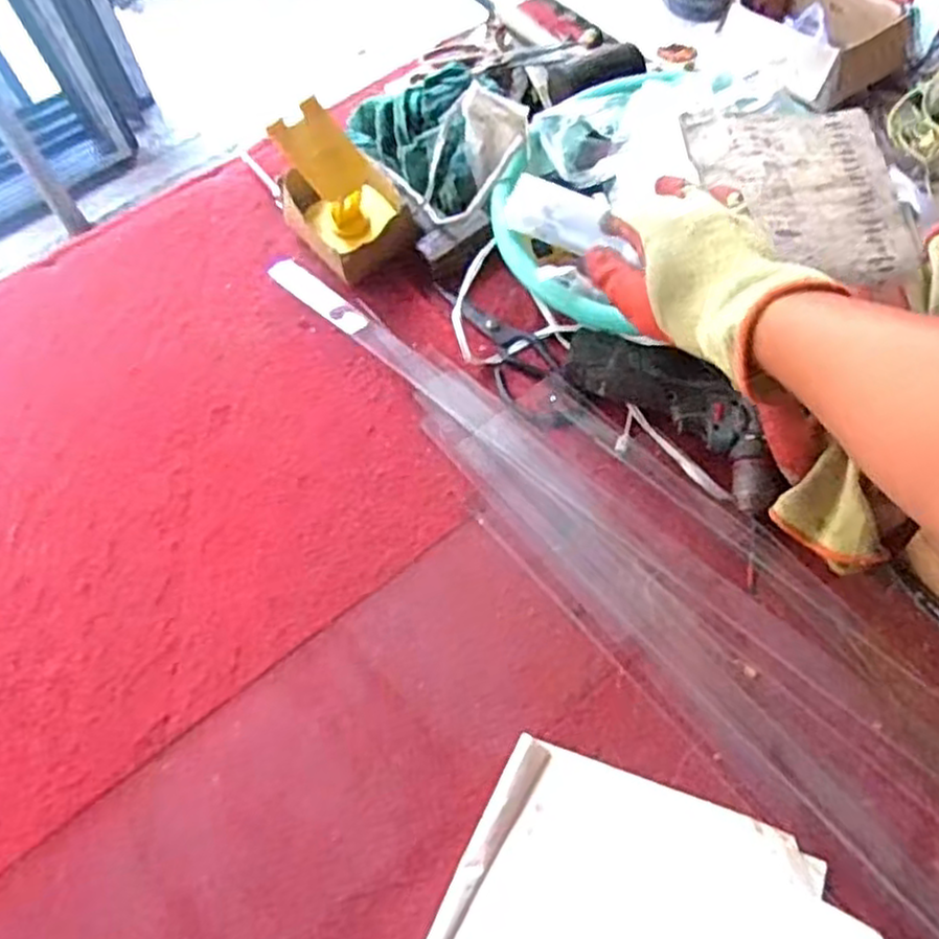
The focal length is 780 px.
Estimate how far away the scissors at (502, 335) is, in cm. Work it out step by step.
Edges: (471, 303), (545, 429)
Physical size across the view ≈ 14.0 cm
Size in pixels = √((545 - 471)² + (429 - 303)²) = 146 px
Distance from the camera = focal length · physical size / size in pixels = 780 · 14.0 / 146 = 74.8 cm
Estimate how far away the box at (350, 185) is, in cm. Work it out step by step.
Edges: (269, 124), (391, 262)
Physical size across the view ≈ 18.0 cm
Size in pixels = √((391 - 269)² + (262 - 124)²) = 184 px
Distance from the camera = focal length · physical size / size in pixels = 780 · 18.0 / 184 = 76.3 cm
